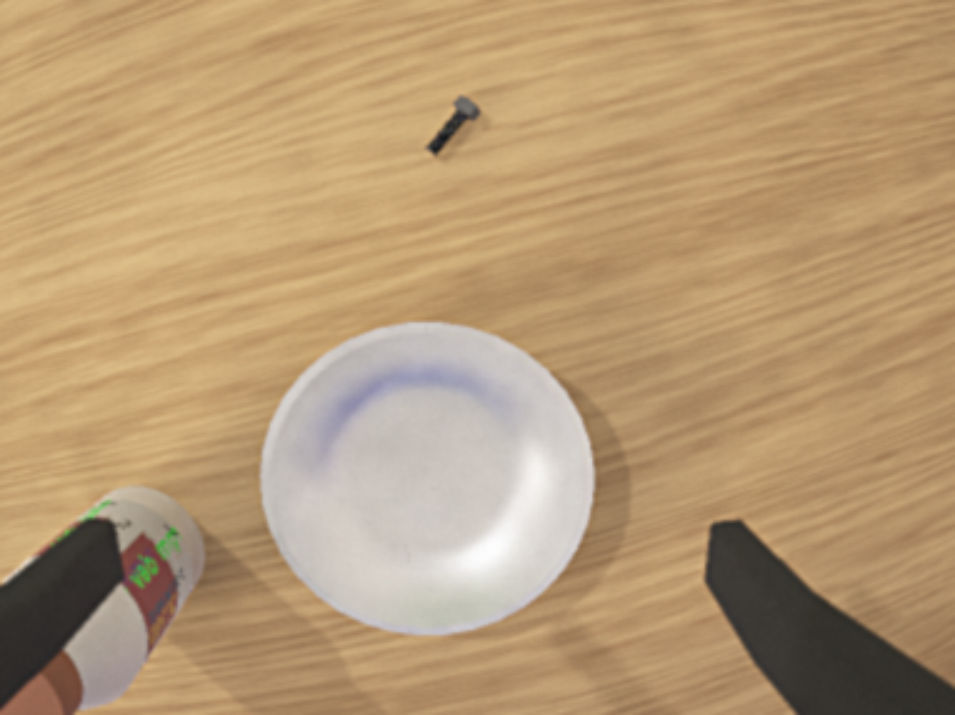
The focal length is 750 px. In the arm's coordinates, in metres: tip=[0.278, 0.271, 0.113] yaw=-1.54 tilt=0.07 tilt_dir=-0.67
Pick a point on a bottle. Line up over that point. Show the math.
Bottle: at (121, 626)
Going straight down, the gripper lands at: (417, 394)
Error right in the picture ≈ -0.080 m
Error up in the picture ≈ -0.049 m
Picture right, in the arm's axes = (cos(yaw), sin(yaw)) = (cos(-1.54), sin(-1.54)) = (0.031, -1.000)
Picture up, in the arm's axes = (-sin(yaw), cos(yaw)) = (1.000, 0.031)
Move = error right × picture right + error up × picture up = -0.080 × (0.031, -1.000) + (-0.049) × (1.000, 0.031) = (-0.051, 0.078) m
Target = tip + move = (0.278, 0.271) + (-0.051, 0.078) = (0.227, 0.349) m
Distance to move = √((-0.051)² + 0.078²) = 0.093 m
Lined up already (within 0.02 m)? 0.093 ≥ 0.02, so no
